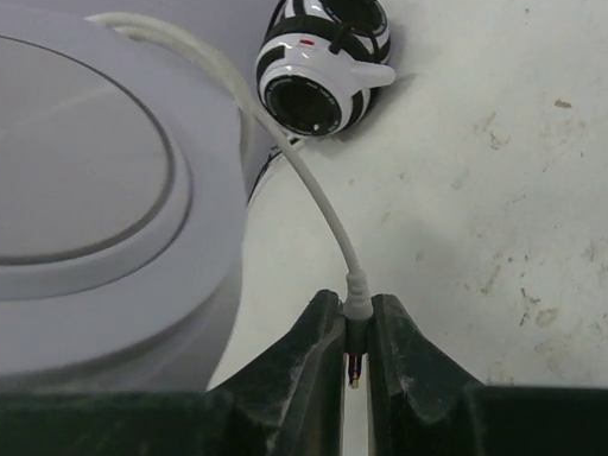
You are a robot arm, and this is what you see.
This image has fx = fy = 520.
Camera-to-point at (291, 304) range, in cm?
40.8 cm

Tell me the distance from the viewpoint to the point at (350, 35). Give it in cm.
40.4 cm

What is the depth value of the point at (476, 283), in cm?
24.1 cm

What depth does the camera see the point at (116, 5) at, in cm?
57.3 cm

camera distance: the point at (407, 50) less than the point at (286, 358)? Write 1 for yes and 0 for no.
0

